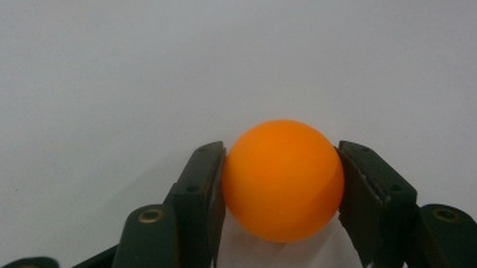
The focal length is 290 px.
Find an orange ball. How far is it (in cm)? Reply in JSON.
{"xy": [283, 175], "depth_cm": 7.0}
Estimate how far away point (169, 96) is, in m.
0.143
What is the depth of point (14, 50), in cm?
14.7
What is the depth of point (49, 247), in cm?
10.2
